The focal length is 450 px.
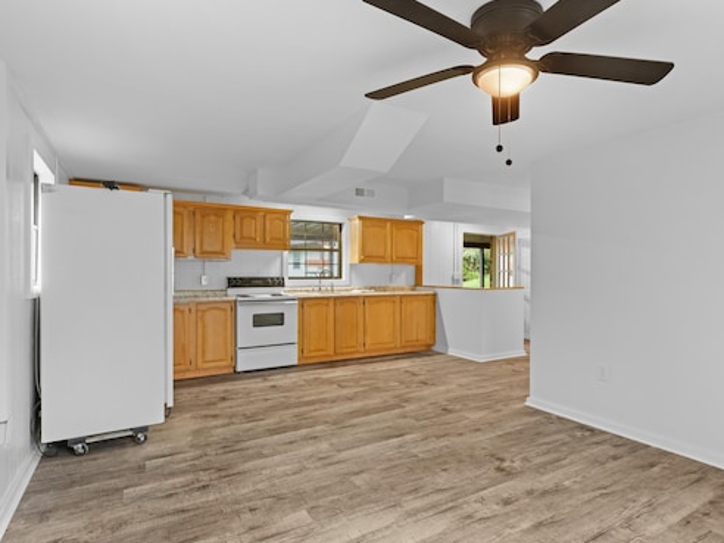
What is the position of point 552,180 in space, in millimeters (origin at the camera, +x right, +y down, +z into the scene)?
(1714, -816, 3961)

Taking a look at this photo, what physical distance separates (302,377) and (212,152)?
2577 mm

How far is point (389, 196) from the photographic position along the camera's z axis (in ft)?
19.7

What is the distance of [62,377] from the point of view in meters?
3.05

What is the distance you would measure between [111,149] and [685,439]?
207 inches

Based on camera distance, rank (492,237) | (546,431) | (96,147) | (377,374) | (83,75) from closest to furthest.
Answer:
1. (83,75)
2. (546,431)
3. (96,147)
4. (377,374)
5. (492,237)

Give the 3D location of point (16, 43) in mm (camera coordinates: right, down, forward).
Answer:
(-1683, -1118, 2379)

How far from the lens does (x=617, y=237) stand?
11.2ft

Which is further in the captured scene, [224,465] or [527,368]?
[527,368]

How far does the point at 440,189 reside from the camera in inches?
215

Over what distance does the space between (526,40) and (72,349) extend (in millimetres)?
3171

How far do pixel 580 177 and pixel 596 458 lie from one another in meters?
2.21

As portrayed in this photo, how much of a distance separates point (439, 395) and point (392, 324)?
218 cm

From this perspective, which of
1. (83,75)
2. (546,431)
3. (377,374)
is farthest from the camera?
(377,374)

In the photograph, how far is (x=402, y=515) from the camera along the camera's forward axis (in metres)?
2.25

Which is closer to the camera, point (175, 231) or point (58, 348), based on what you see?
point (58, 348)

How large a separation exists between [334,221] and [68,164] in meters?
3.29

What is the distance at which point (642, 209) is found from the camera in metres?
3.24

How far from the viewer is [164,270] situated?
11.0ft

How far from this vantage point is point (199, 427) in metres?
3.62

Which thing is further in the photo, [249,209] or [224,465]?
[249,209]

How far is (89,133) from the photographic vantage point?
3.87 meters

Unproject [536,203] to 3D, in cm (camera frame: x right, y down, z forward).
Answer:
(162, -63, 411)
